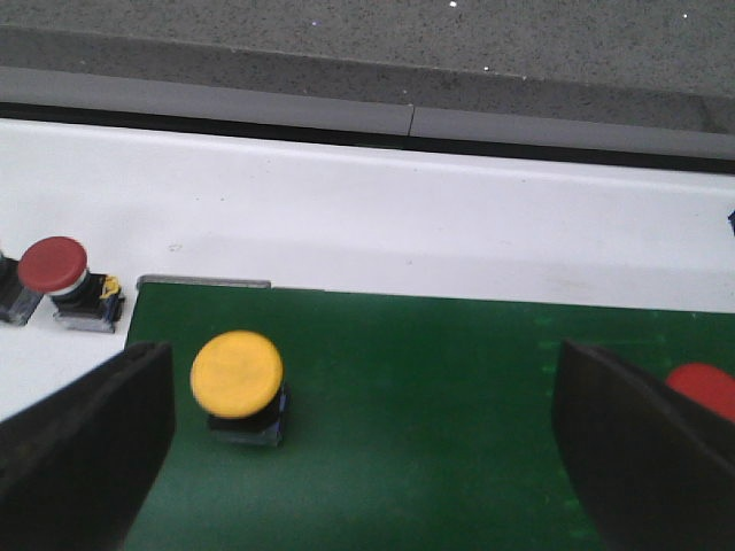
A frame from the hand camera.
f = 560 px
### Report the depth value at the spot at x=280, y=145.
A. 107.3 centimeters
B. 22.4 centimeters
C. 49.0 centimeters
C

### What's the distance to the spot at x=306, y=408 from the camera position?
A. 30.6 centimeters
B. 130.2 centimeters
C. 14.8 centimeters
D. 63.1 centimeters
A

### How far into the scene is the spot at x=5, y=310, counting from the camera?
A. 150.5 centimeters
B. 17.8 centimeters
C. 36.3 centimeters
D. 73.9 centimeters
C

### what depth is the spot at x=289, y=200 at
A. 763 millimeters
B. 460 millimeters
B

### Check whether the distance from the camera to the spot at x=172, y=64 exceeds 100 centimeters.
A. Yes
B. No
B

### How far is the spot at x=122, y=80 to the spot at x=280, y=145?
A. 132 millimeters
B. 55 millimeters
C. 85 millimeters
A

